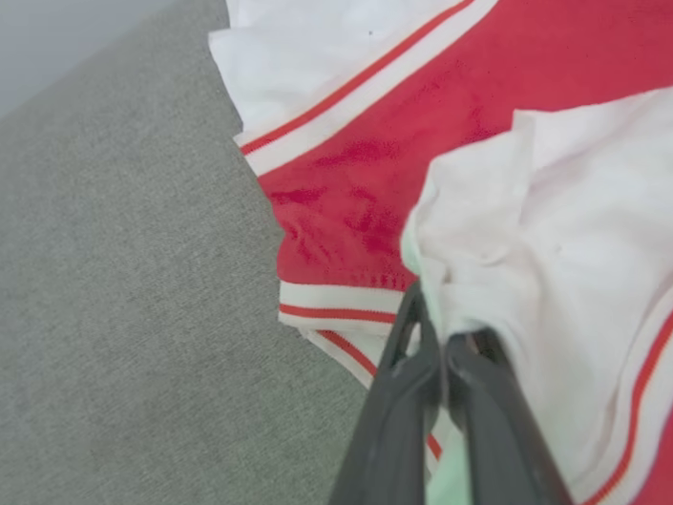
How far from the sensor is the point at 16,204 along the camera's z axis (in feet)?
1.047

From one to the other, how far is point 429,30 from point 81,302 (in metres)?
0.223

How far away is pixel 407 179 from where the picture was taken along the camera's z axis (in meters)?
0.209

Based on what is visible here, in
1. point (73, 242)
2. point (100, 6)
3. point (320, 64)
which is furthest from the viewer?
point (100, 6)

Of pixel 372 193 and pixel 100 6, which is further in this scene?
pixel 100 6

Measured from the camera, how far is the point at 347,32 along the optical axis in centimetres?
23.1

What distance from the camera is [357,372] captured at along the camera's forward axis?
192 mm

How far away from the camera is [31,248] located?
30.0 centimetres

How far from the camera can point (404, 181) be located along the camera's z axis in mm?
209

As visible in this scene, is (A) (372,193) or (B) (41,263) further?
(B) (41,263)

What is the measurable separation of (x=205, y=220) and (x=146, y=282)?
0.134 feet

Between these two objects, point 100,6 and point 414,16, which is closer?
point 414,16

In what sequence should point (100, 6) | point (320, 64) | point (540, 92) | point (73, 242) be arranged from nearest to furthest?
point (540, 92), point (320, 64), point (73, 242), point (100, 6)

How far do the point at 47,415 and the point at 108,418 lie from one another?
38mm

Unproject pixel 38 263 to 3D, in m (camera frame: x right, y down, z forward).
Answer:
(-0.160, 0.005, 0.294)

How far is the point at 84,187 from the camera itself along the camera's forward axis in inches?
11.75

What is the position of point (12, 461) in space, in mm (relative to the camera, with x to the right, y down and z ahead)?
(-152, 99, 261)

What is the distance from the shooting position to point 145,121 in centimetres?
29.7

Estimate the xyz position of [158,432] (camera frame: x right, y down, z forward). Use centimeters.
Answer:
(-7.5, 7.8, 22.8)

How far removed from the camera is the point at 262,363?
0.707 feet

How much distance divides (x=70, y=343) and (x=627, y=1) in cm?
32.1

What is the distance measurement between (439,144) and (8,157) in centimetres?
28.5

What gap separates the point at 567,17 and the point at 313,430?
0.717 feet
